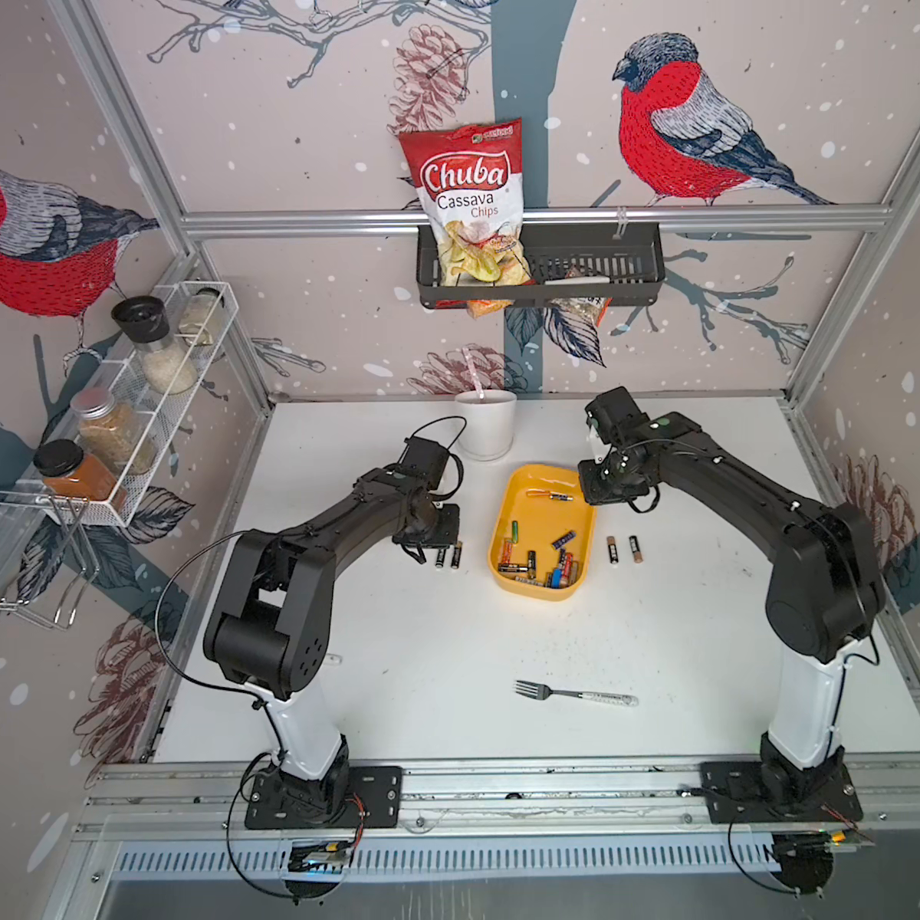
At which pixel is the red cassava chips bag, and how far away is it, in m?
(478, 217), 0.860 m
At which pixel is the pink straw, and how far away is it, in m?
(475, 379), 1.100 m
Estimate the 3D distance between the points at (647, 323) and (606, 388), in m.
0.17
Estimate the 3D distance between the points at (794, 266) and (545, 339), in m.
0.50
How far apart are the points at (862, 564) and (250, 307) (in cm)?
108.6
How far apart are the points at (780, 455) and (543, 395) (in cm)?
51.0
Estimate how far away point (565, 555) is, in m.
0.97
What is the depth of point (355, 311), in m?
1.13
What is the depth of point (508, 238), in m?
0.89
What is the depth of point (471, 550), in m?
0.99
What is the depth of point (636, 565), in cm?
97.2
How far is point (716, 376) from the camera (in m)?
1.25
